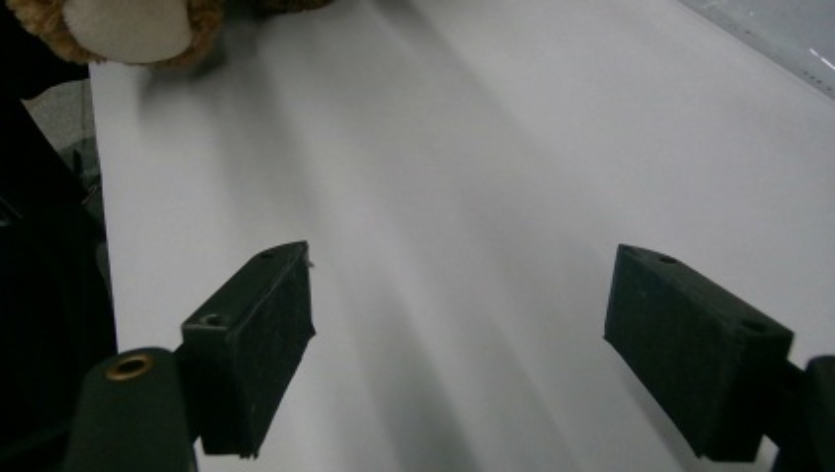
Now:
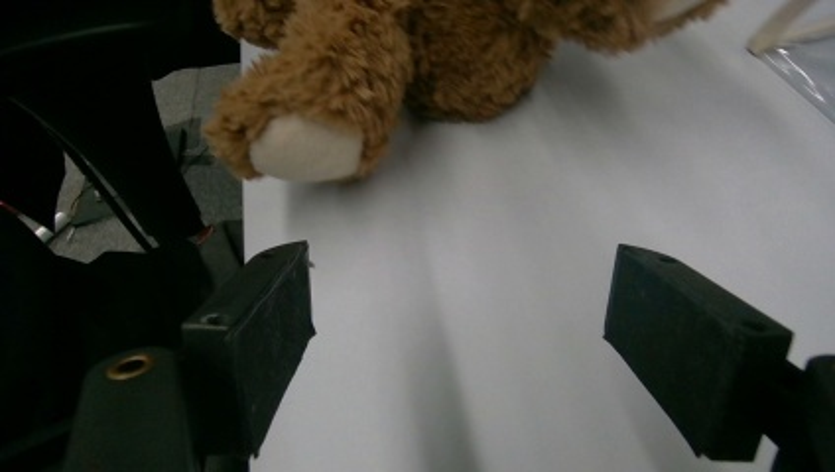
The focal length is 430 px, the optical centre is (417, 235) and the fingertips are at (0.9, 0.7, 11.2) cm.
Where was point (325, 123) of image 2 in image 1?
out of view
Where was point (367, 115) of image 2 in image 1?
out of view
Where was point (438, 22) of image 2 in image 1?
out of view
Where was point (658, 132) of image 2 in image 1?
out of view
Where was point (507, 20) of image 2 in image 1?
out of view
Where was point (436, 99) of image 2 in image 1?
out of view
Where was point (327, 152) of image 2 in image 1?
[150, 11]
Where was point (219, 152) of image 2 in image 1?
[30, 22]
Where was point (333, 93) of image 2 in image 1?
out of view
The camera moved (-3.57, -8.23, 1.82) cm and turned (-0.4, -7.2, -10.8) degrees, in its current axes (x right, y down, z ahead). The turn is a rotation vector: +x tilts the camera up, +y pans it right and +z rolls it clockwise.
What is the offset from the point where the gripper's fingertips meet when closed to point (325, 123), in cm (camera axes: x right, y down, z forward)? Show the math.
Same point in image 1: out of view, so can't triangulate
Depth ≈ 17.4 cm
Right of the camera = (x − centre x) × depth ÷ focal length = (325 − 417) × 17.4 ÷ 430 = -3.7 cm
Down from the camera = (y − centre y) × depth ÷ focal length = (123 − 235) × 17.4 ÷ 430 = -4.5 cm
From the fingertips = (right, down, depth) − fingertips = (-3.7, -4.5, 17.4) − (0.9, 0.7, 11.2) = (-4.6, -5.2, 6.2) cm
Between the fingers? no
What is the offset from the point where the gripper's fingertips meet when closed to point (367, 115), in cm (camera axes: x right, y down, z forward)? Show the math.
Same point in image 1: out of view, so can't triangulate
Depth ≈ 18.0 cm
Right of the camera = (x − centre x) × depth ÷ focal length = (367 − 417) × 18.0 ÷ 430 = -2.1 cm
Down from the camera = (y − centre y) × depth ÷ focal length = (115 − 235) × 18.0 ÷ 430 = -5.0 cm
From the fingertips = (right, down, depth) − fingertips = (-2.1, -5.0, 18.0) − (0.9, 0.7, 11.2) = (-3.0, -5.7, 6.8) cm
Between the fingers? no
